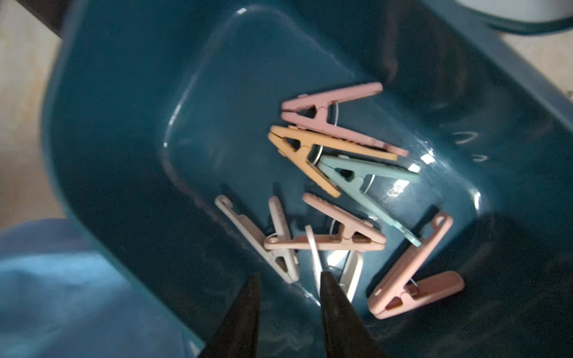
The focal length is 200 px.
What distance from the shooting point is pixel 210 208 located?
0.157 metres

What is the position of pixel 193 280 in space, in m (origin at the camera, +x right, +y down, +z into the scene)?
(-0.057, 0.059, 0.121)

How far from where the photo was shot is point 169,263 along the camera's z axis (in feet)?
0.390

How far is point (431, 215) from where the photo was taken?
0.132 metres

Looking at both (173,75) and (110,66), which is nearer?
(110,66)

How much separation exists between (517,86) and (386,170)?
64mm

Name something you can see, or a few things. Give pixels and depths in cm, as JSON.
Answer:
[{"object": "white clothespin", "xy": [349, 272], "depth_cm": 14.1}, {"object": "dark blue tray", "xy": [124, 124], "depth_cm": 12.3}]

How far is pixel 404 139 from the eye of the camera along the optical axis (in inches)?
5.02

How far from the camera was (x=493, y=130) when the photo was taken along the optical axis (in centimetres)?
8.8

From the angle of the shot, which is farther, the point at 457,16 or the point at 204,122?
the point at 204,122

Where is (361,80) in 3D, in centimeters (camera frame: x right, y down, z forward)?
(4.5, -5.5, 12.5)

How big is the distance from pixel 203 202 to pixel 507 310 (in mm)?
200

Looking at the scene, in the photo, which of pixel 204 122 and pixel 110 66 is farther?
pixel 204 122

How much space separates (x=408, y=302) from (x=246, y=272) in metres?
0.111

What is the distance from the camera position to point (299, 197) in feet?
0.476

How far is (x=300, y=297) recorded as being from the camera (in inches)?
6.08

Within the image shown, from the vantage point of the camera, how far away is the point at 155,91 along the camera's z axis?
12.7cm

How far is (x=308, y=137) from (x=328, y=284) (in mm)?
78
